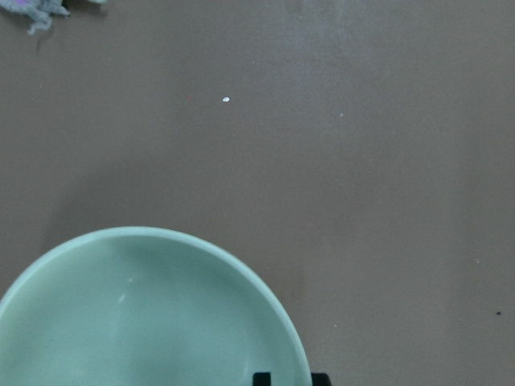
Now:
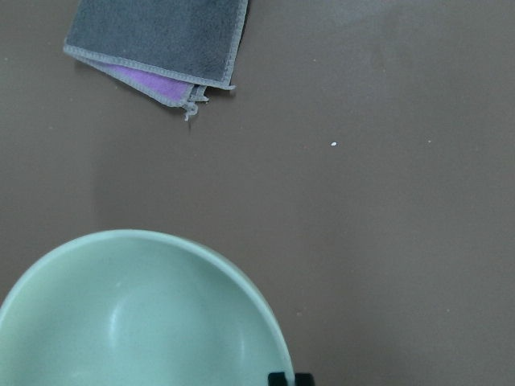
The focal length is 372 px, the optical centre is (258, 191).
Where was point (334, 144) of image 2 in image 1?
[226, 100]
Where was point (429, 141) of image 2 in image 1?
[341, 115]
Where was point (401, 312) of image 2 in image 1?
[280, 322]
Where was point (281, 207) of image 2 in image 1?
[147, 172]
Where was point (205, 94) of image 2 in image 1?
[65, 4]
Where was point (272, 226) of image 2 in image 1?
[132, 195]
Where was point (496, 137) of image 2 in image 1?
[417, 121]
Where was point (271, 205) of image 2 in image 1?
[135, 168]
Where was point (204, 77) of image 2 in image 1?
out of view
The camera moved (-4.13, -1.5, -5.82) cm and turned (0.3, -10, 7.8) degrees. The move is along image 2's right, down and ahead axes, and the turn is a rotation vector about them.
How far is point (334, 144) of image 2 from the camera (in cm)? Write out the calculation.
Same point in image 1: (226, 100)
Lens distortion: small
Without the rotation = (226, 100) rotated by (-0.3, 10, -7.8) degrees = (279, 103)
Disparity in x = 279 - 334 = -55 px
Pixels from centre = 279 - 258 = 21 px
Depth = (focal length * move right - pixels from centre * move ahead) / disparity = (372 * (-4.13) - 21 * (-5.82)) / (-55) = (-1536.36 - (-122.22)) / (-55) = -1414.14 / (-55) = 25.7 cm
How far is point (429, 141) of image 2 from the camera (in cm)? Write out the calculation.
Same point in image 1: (341, 115)
Lens distortion: small
Without the rotation = (341, 115) rotated by (-0.3, 10, -7.8) degrees = (400, 97)
Disparity in y = 97 - 141 = -44 px
Pixels from centre = 97 - 191 = -94 px
Depth = (focal length * move down - pixels from centre * move ahead) / disparity = (372 * (-1.5) - (-94) * (-5.82)) / (-44) = (-558 - 547.08) / (-44) = -1105.08 / (-44) = 25.1 cm
